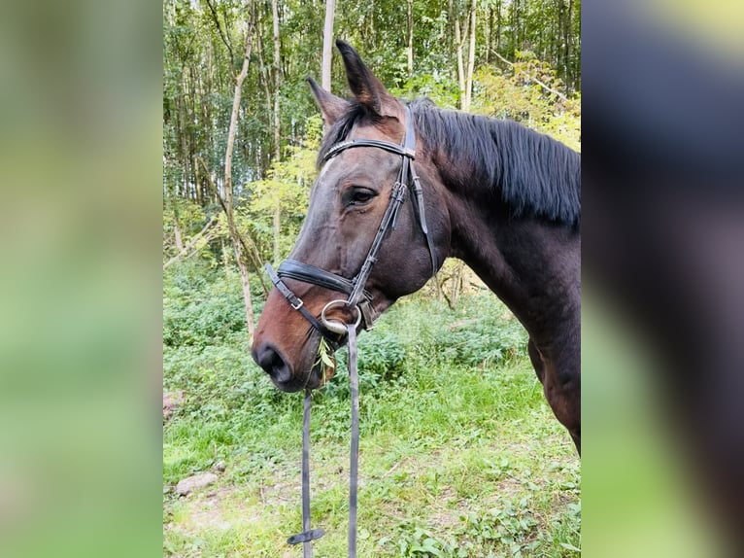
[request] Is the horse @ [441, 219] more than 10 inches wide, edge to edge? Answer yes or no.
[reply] yes
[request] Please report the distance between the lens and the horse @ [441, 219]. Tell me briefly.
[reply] The camera is separated from the horse @ [441, 219] by 41 inches.
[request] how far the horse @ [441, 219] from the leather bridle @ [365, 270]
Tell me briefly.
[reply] Measured in 3D, the distance from the horse @ [441, 219] to the leather bridle @ [365, 270] is 8 inches.
